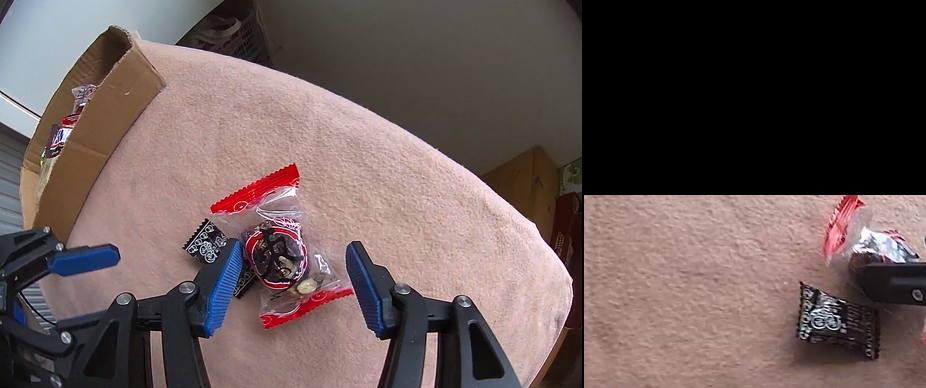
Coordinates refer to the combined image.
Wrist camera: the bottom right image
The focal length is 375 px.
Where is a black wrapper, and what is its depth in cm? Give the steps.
Position in the image: (836, 320)
Edges: (833, 344), (844, 300)
Size in the image = √((844 - 833)² + (344 - 300)²) = 45 px
Physical size ≈ 2.3 cm
Distance from the camera = focal length × physical size / size in the image = 375 × 2.3 / 45 = 19.2 cm
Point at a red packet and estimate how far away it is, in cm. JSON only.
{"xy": [863, 241], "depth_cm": 18.4}
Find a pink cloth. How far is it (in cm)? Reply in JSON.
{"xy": [645, 278], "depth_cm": 15.9}
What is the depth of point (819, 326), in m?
0.17
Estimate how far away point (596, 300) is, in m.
0.15
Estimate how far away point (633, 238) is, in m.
0.16
